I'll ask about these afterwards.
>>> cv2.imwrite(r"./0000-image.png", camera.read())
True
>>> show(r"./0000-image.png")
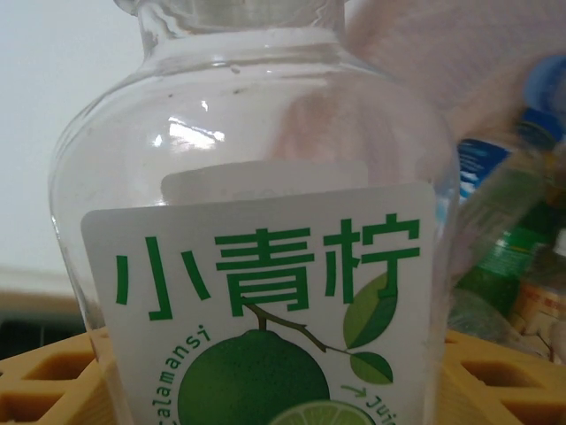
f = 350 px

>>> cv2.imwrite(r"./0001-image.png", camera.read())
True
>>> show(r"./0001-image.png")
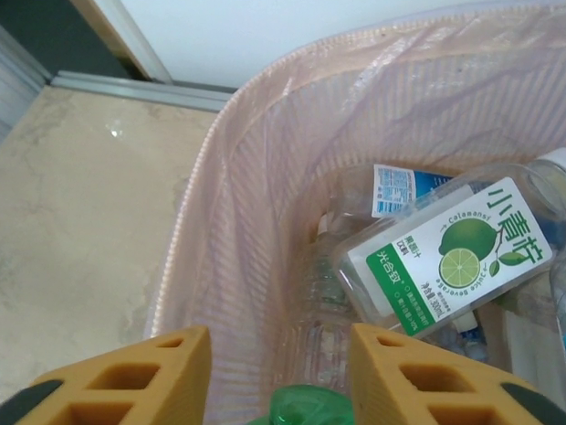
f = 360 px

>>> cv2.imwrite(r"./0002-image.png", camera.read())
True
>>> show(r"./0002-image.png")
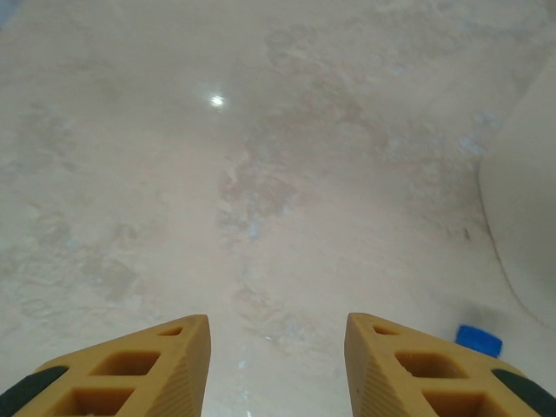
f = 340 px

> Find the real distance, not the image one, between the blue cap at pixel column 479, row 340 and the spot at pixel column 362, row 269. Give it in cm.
11.2 cm
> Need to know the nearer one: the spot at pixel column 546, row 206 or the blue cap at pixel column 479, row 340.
the spot at pixel column 546, row 206
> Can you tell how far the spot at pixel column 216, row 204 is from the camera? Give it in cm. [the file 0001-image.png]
18.0 cm
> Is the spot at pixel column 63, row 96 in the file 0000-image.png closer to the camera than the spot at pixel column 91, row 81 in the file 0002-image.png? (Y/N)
Y
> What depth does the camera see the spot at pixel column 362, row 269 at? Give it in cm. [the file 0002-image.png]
34.0 cm
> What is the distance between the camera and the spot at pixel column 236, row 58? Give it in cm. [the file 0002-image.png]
45.6 cm
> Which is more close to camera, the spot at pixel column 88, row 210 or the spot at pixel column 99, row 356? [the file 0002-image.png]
the spot at pixel column 99, row 356
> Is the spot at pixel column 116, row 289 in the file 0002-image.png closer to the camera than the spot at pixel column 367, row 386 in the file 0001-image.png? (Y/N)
N
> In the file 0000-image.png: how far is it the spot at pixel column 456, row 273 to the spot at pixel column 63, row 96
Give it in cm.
43.4 cm
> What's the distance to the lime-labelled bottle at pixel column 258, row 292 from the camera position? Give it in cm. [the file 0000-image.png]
5.7 cm
